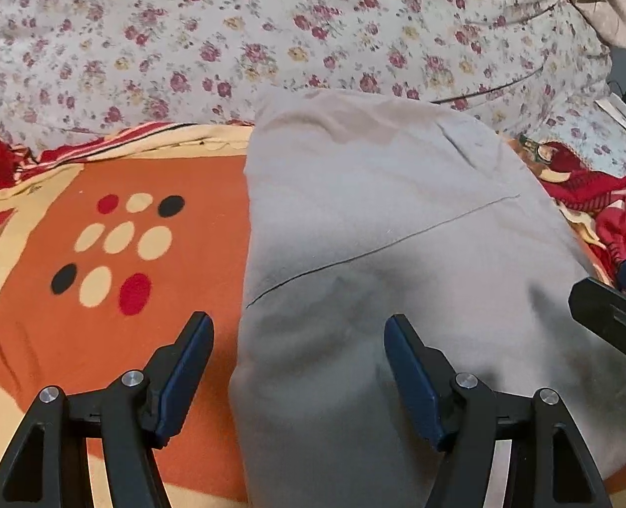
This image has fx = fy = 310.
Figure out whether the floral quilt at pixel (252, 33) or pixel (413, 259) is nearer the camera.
That's pixel (413, 259).

